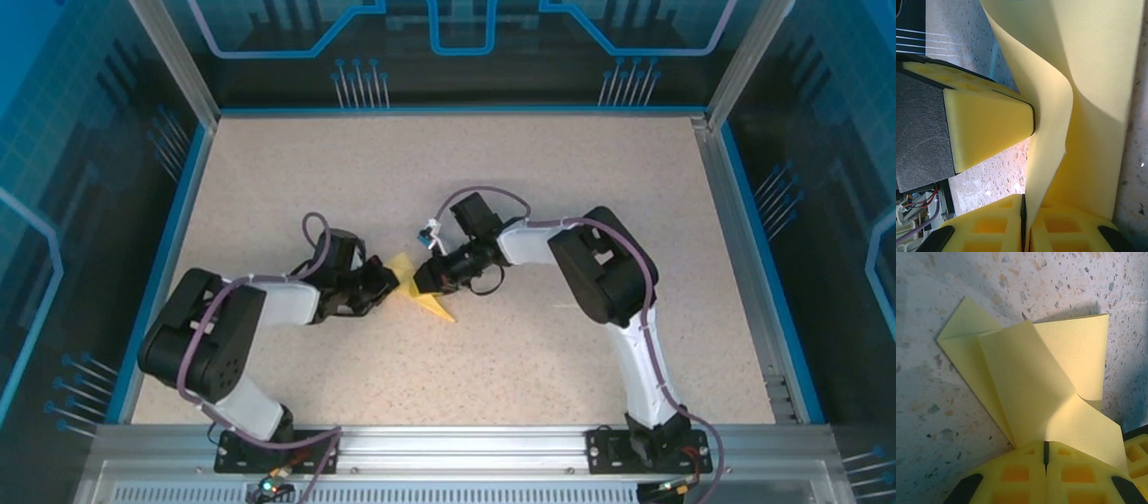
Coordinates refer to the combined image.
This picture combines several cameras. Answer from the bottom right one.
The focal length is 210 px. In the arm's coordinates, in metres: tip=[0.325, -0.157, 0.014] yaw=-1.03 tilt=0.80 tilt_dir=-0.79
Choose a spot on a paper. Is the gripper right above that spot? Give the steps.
Paper: pixel (1034, 373)
Where the gripper would land: (1039, 447)
Gap right in the picture ≈ -0.006 m
Gap up in the picture ≈ 0.039 m
Picture right, in the arm's axes = (cos(yaw), sin(yaw)) = (cos(-1.03), sin(-1.03)) = (0.515, -0.857)
Picture up, in the arm's axes = (-sin(yaw), cos(yaw)) = (0.857, 0.515)
Move = gap right × picture right + gap up × picture up = -0.006 × (0.515, -0.857) + 0.039 × (0.857, 0.515) = (0.030, 0.025) m
Goal = tip + move = (0.325, -0.157) + (0.030, 0.025) = (0.355, -0.132) m
Length of the move = √(0.030² + 0.025²) = 0.039 m
Lined up (within 0.02 m)? 0.039 ≥ 0.02, so no
